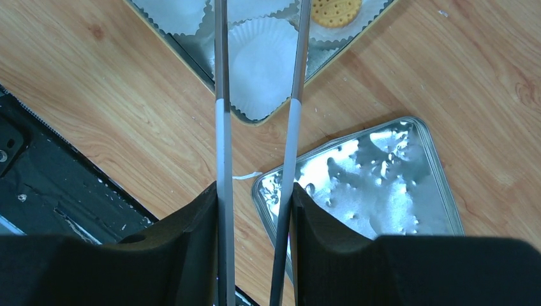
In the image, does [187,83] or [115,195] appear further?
[115,195]

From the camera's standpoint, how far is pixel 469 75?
25.8 centimetres

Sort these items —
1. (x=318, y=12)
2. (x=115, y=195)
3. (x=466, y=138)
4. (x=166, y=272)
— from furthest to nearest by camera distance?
1. (x=115, y=195)
2. (x=466, y=138)
3. (x=318, y=12)
4. (x=166, y=272)

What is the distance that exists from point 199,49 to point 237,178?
13.5 centimetres

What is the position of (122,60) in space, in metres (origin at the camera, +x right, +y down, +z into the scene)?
(-0.147, -0.092, 0.276)

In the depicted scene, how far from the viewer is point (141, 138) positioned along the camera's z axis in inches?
11.51

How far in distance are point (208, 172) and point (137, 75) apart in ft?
0.403

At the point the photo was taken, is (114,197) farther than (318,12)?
Yes

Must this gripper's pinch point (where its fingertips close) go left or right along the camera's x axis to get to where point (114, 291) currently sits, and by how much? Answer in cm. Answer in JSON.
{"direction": "left", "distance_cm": 2.0}

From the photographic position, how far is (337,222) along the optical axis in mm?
90

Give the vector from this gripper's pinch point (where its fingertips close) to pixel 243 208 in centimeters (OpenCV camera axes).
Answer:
(-2.1, 4.4, 15.4)

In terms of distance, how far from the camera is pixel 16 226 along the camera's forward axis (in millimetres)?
320

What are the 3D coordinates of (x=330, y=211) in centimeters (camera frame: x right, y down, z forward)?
(6.8, 6.4, 29.5)

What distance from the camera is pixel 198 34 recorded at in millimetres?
254

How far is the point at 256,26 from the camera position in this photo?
0.247 m

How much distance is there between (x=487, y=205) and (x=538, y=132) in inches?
3.33

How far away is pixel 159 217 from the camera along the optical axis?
31.2 centimetres

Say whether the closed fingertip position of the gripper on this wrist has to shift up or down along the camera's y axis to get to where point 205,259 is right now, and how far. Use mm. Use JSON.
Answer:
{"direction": "down", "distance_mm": 18}

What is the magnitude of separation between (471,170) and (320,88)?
0.580 ft

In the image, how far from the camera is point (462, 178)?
28.1cm

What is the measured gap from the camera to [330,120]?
0.276m

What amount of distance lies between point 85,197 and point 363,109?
1.049 feet

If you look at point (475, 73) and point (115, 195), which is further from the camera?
point (115, 195)

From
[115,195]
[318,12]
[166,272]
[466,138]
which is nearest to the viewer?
[166,272]

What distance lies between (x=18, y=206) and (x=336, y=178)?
363mm

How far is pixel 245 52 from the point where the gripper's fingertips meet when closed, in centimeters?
15.4

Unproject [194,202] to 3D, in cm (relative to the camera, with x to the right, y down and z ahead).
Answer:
(-3.0, 2.1, 11.1)
